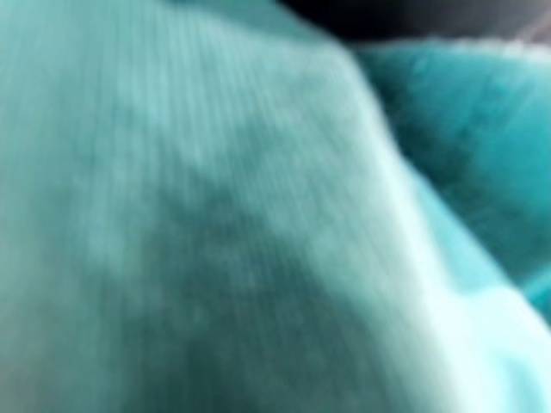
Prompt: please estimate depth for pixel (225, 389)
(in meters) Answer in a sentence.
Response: From where the picture was taken, pixel (225, 389) is about 0.03 meters away.

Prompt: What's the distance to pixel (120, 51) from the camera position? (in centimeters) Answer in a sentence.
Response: From where the picture was taken, pixel (120, 51) is about 5 centimeters away.

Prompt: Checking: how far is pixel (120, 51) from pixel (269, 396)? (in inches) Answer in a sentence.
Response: The actual distance between pixel (120, 51) and pixel (269, 396) is close to 2 inches.

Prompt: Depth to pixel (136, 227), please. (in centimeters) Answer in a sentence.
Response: The distance from the camera to pixel (136, 227) is 4 centimeters.

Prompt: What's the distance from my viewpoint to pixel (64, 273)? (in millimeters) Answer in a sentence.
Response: Pixel (64, 273) appears at a camera distance of 35 millimeters.

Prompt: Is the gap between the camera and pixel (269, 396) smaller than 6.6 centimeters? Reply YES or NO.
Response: YES.

